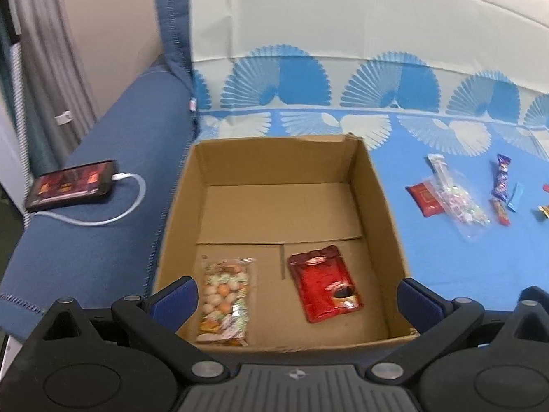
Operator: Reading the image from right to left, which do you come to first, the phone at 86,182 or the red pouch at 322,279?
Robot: The red pouch
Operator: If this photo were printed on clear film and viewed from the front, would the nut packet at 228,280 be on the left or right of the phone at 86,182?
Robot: Right
